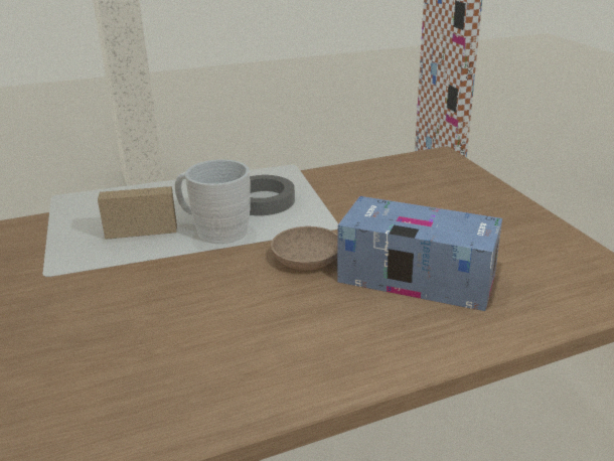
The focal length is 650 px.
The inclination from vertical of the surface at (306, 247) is 90°.
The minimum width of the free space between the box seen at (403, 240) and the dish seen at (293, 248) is 1.3 cm.
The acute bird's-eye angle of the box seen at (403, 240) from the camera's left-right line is 22°.
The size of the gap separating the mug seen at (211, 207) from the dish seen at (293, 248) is 6.0 cm.
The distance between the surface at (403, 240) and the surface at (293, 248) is 20.2 cm.
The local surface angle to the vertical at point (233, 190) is 1°.
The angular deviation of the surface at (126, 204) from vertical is 0°.
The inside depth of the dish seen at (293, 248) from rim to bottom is 1.9 cm.
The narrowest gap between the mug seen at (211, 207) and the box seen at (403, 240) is 16.9 cm.
